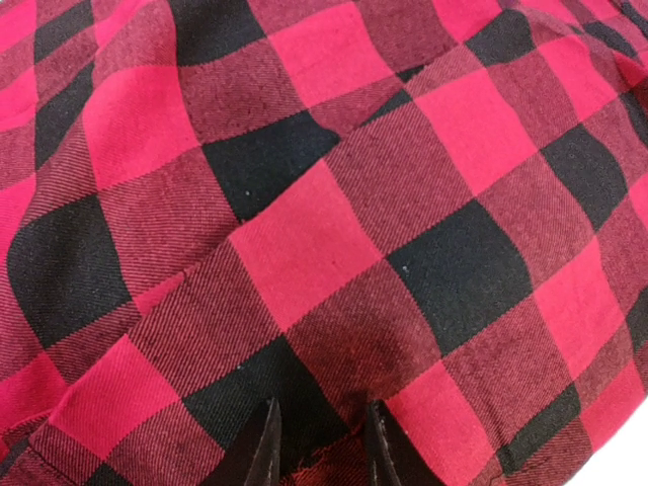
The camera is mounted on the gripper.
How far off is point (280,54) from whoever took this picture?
It's 121 mm away.
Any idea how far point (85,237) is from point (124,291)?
I get 24 mm.
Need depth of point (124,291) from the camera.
The camera is 93 mm from point (124,291).
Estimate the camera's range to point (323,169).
Maybe 105 mm.
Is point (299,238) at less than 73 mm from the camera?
no
